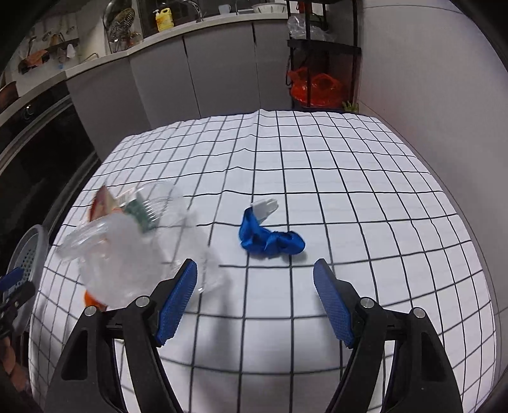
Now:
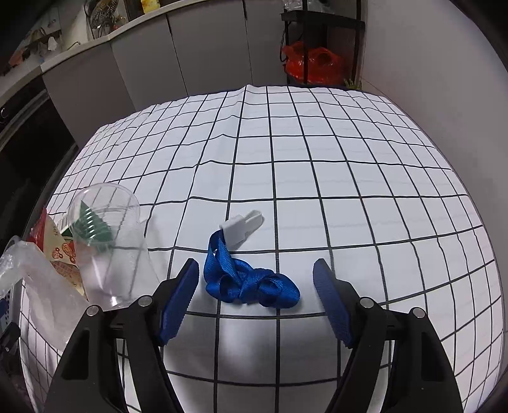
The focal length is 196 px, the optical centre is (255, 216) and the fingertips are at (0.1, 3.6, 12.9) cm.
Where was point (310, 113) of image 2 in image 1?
[312, 133]
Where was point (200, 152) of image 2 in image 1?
[227, 160]
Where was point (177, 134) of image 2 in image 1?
[205, 147]
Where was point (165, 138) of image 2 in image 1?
[195, 149]
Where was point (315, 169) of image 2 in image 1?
[314, 174]
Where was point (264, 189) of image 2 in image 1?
[277, 186]
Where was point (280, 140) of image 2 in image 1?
[288, 154]
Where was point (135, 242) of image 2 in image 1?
[179, 221]
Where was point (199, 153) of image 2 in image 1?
[227, 162]
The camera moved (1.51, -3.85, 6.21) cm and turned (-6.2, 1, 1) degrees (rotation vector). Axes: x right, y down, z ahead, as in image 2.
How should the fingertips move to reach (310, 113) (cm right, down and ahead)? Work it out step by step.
Match in image 1: (312, 133)
Lens distortion: too large to triangulate
Estimated depth ≈ 24.2 cm
Right of the camera ≈ 7.9 cm
Down from the camera ≈ -14.7 cm
Offset = (right, down, depth) - fingertips = (7.9, -14.7, 24.2) - (0.1, 3.6, 12.9) = (7.8, -18.3, 11.3) cm
Between the fingers? no
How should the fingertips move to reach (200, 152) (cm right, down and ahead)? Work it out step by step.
Match in image 1: (227, 160)
Lens distortion: too large to triangulate
Estimated depth ≈ 20.9 cm
Right of the camera ≈ -6.3 cm
Down from the camera ≈ -7.4 cm
Offset = (right, down, depth) - fingertips = (-6.3, -7.4, 20.9) - (0.1, 3.6, 12.9) = (-6.4, -11.0, 8.0) cm
Between the fingers? no
